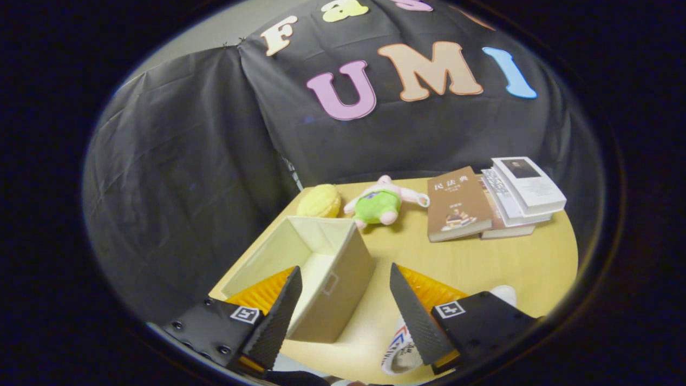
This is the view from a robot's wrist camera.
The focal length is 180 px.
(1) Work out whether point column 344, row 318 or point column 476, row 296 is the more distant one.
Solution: point column 344, row 318
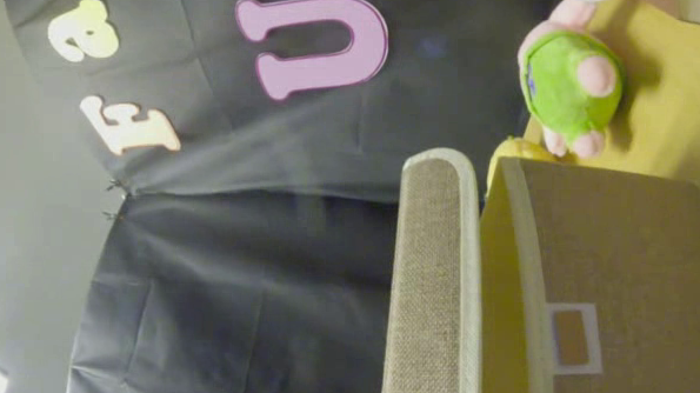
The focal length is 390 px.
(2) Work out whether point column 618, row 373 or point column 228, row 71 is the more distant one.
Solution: point column 228, row 71
